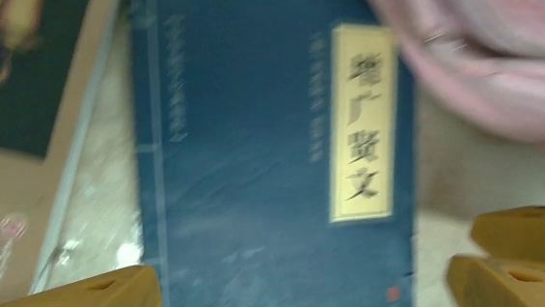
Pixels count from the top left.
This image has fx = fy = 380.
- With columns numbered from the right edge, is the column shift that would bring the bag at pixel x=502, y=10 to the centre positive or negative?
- positive
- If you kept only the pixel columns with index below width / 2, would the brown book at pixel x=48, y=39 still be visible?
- yes
